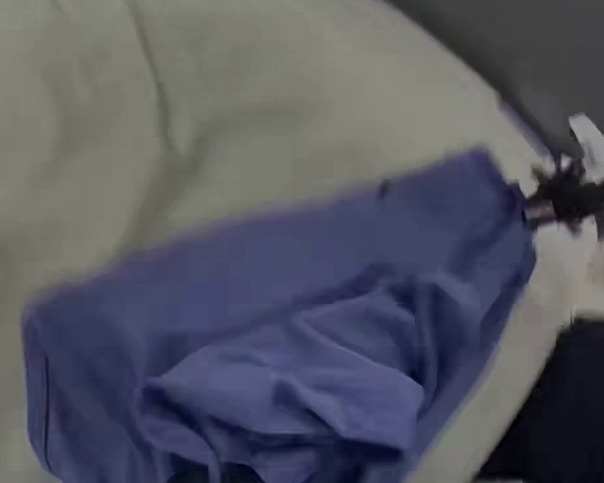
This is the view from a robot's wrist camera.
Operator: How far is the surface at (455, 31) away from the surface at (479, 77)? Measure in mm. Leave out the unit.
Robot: 191
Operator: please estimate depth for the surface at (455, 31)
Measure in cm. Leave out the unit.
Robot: 86.4
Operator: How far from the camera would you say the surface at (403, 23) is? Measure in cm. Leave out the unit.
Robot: 78.1
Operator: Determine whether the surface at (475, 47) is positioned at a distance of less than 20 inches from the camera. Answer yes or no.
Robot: no
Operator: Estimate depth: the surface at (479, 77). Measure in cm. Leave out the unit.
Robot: 78.1
